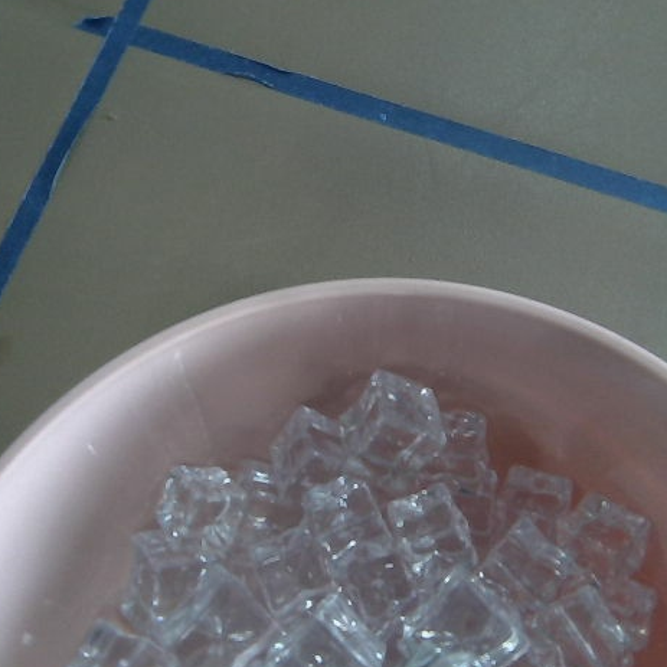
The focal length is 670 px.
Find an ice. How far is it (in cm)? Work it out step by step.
Location: (200, 503)
Endpoints: (161, 501), (243, 513)
Size in pixels = √((243 − 161)² + (513 − 501)²) = 83 px
Physical size ≈ 2.3 cm
Distance = focal length × physical size ÷ size in pixels = 670 × 2.3 ÷ 83 = 18.6 cm
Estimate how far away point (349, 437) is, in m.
0.191
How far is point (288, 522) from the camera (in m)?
0.189
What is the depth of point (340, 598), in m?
0.177
